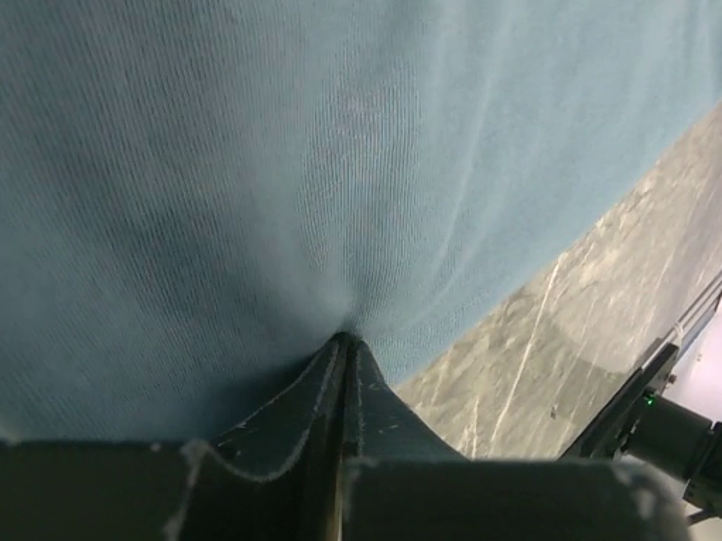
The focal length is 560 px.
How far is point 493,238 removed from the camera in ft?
0.621

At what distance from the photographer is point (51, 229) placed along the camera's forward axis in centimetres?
8.7

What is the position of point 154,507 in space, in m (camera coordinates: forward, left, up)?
(0.032, 0.012, -0.014)

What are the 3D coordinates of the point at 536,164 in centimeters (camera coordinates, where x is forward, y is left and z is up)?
(19.5, -6.2, 3.7)

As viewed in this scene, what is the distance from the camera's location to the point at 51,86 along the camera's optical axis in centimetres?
8.0

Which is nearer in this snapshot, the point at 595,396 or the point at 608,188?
the point at 608,188

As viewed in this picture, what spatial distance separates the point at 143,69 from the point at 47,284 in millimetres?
37

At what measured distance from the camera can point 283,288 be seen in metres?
0.124

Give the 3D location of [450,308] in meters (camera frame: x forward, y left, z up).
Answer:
(0.186, -0.030, -0.013)

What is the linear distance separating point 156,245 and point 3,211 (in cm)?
2.4

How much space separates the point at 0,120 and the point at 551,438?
1.228ft

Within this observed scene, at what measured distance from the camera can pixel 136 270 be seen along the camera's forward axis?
9.9 cm

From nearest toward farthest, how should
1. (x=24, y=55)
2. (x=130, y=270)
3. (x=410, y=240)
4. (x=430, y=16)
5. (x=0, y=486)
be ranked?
(x=0, y=486), (x=24, y=55), (x=130, y=270), (x=430, y=16), (x=410, y=240)

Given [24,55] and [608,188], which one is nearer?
[24,55]

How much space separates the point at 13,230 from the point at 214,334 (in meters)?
0.044

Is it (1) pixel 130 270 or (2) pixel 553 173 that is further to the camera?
(2) pixel 553 173

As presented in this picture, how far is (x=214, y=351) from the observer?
118 mm

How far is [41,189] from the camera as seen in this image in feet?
0.276

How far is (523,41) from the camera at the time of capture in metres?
0.162

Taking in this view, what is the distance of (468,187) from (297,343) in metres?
0.069

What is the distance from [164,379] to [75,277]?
0.029 m

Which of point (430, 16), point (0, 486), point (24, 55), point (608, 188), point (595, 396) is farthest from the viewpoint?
point (595, 396)

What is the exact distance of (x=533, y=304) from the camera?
265 millimetres
